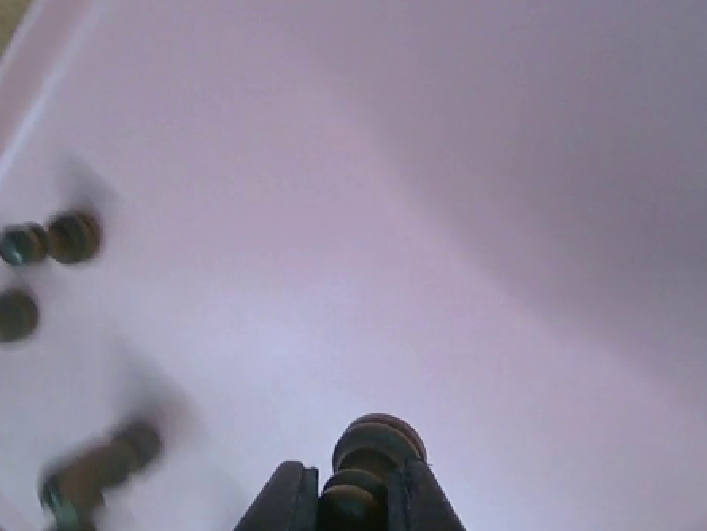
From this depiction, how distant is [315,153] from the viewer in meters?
0.160

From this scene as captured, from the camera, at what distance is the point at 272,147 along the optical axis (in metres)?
0.163

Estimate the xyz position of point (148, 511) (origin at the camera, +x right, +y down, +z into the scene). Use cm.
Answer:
(-6.4, 7.6, 19.0)

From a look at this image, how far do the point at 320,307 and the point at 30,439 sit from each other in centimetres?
11.1

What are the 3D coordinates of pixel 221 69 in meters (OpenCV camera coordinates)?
(-0.035, -0.052, 0.164)

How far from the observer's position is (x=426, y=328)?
0.158 metres

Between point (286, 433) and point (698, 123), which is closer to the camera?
point (698, 123)

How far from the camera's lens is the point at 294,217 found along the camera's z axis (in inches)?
6.45

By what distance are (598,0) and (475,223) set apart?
56 millimetres

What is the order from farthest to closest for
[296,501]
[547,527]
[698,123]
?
[547,527]
[698,123]
[296,501]

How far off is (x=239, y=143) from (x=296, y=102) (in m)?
0.019

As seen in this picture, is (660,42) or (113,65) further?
(113,65)

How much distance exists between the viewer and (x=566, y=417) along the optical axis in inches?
5.95

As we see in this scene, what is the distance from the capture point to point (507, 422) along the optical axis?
6.11 inches

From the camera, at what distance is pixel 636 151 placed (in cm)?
14.0

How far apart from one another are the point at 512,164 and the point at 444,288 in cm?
3.4

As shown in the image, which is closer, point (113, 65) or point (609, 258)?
point (609, 258)

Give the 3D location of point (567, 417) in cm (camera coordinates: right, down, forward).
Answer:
(5.2, 3.7, 15.1)

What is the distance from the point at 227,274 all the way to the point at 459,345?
65 mm

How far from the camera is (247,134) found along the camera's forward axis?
6.47 inches

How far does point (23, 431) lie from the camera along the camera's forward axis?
7.85 inches

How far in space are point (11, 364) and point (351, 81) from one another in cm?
14.0

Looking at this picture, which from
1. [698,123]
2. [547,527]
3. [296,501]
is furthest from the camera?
[547,527]
